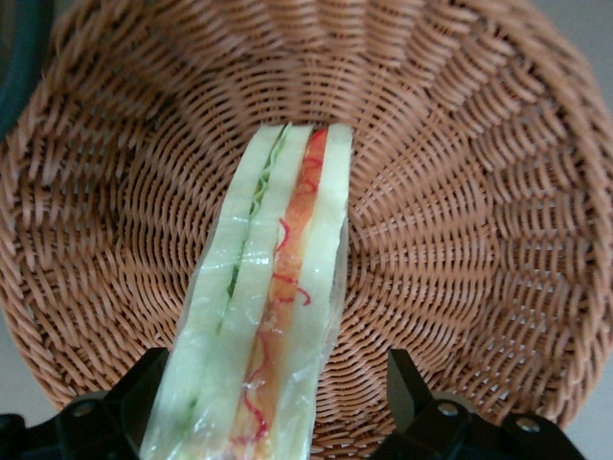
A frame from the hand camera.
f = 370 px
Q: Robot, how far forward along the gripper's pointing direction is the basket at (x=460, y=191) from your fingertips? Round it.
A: 0.04 m
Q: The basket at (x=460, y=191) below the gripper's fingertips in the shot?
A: no
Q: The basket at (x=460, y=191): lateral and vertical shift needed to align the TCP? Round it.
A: 0.09 m to the right; 0.07 m up
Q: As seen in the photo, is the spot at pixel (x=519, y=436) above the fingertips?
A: no
